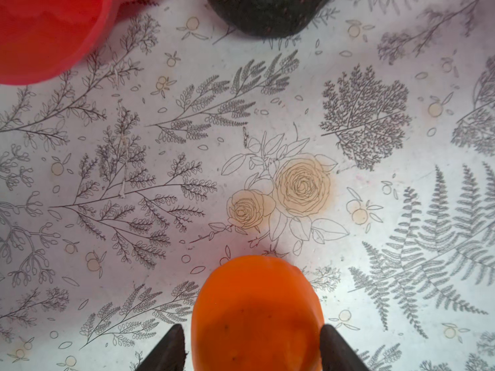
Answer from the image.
**Question:** Where is the orange near x=254, y=328 left-right relative to the gripper fingers, and how far in millimeters? Use a full sentence.
**Answer:** The side offset from the fingertips to the orange near x=254, y=328 works out to 1 mm to the right.

**Question:** vertical distance from gripper axis to the orange near x=254, y=328 (end-effector frame) in millimeters? Use a full sentence.
**Answer:** To line the gripper up with the orange near x=254, y=328 in its own frame, it must move 3 mm up.

